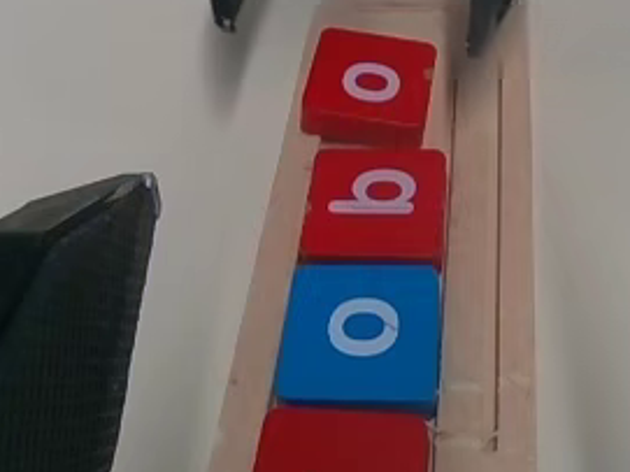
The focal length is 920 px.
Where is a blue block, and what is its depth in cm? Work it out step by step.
Pixel: (361, 335)
Opposite edges: (284, 328), (439, 341)
Size in the image = sqrt((439 - 284)^2 + (341 - 328)^2) = 156 px
Real size ≈ 3.1 cm
Distance from the camera = focal length * real size / size in the image = 920 * 3.1 / 156 = 18.3 cm
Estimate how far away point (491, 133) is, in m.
0.224
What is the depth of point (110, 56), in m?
0.262
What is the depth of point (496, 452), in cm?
16.7
